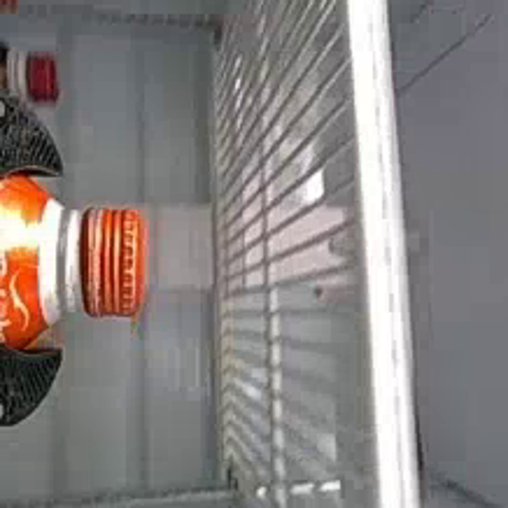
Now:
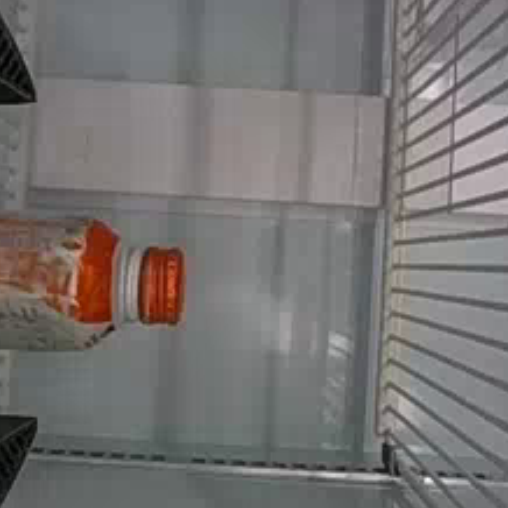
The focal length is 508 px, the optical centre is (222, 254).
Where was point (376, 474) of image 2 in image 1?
[222, 491]
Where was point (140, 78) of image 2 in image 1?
hidden
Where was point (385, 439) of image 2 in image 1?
[229, 463]
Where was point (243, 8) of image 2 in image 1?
[102, 143]
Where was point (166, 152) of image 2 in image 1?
hidden
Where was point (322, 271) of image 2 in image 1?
[176, 339]
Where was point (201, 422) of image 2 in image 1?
[88, 471]
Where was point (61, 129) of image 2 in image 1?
out of view
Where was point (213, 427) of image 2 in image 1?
[98, 474]
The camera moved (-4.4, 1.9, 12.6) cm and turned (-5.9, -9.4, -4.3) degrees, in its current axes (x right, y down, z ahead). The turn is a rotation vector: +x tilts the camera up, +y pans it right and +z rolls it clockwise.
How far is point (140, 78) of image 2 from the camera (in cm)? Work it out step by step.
In image 1: hidden, so can't triangulate
Depth by eye ≈ 39.1 cm
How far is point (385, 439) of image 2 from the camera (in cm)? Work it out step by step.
In image 1: (229, 463)
Lens distortion: small
Without the rotation = (229, 463) rotated by (5.9, 9.4, 4.3) degrees = (298, 409)
Parallax in x = 298 - 385 = -87 px
Pixels from centre = 298 - 222 = 76 px
Depth = (focal length * move right - pixels from centre * move ahead) / parallax = (508 * (-4.4) - 76 * 12.6) / (-87) = (-2235.2 - 957.6) / (-87) = -3192.8 / (-87) = 36.7 cm
